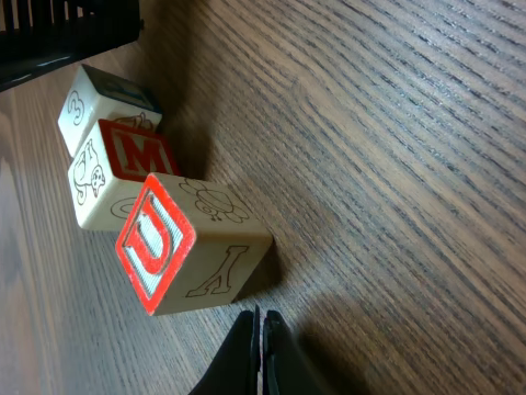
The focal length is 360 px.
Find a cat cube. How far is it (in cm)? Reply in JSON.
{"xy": [122, 154], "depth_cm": 12.7}
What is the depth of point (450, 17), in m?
0.081
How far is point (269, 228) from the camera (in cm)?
11.0
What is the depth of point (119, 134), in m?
0.132
